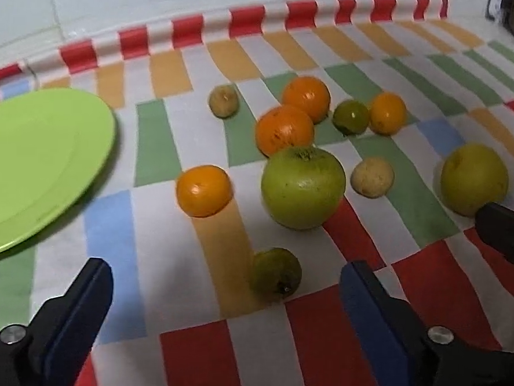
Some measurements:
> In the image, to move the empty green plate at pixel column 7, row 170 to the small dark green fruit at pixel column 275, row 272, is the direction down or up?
down
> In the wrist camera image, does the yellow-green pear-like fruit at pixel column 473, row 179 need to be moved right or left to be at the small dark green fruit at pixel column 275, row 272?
left
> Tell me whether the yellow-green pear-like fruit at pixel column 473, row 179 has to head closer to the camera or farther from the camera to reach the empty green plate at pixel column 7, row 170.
farther
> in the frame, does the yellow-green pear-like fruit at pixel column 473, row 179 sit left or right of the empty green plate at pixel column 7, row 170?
right
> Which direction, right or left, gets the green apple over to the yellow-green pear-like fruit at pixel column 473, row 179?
right
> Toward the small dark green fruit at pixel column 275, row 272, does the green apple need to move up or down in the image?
down
